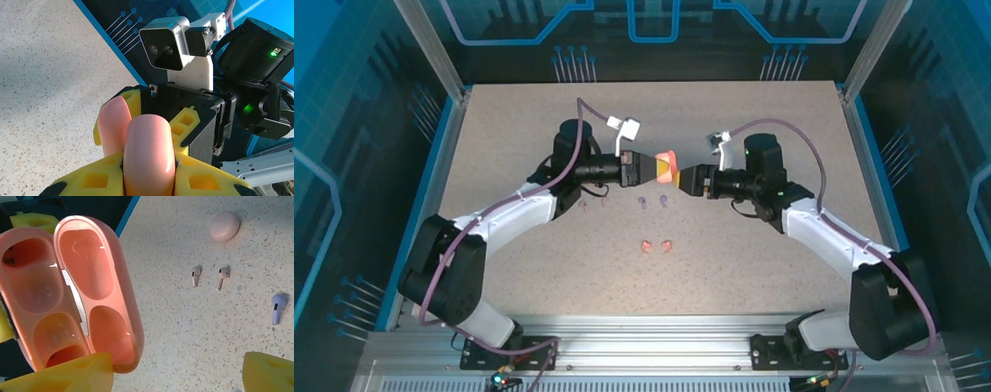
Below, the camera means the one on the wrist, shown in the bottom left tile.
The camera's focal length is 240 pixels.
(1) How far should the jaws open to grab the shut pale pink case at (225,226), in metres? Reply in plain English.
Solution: The width across the shut pale pink case at (225,226) works out to 0.049 m.
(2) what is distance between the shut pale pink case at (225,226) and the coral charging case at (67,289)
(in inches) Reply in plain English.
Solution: Straight-line distance, the shut pale pink case at (225,226) to the coral charging case at (67,289): 11.8 in.
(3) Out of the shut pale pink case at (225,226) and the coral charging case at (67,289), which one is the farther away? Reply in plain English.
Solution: Of the shut pale pink case at (225,226) and the coral charging case at (67,289), the camera is farther from the shut pale pink case.
